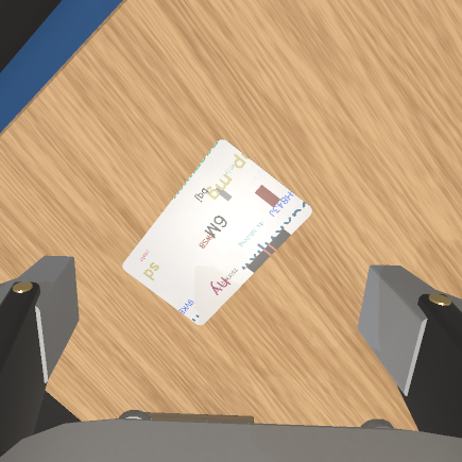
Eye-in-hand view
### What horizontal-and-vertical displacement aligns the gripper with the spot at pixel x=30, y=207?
Left: 9.4 centimeters, up: 0.3 centimeters.

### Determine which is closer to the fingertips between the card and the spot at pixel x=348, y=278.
The card.

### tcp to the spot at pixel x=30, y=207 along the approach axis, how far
8.0 centimeters.

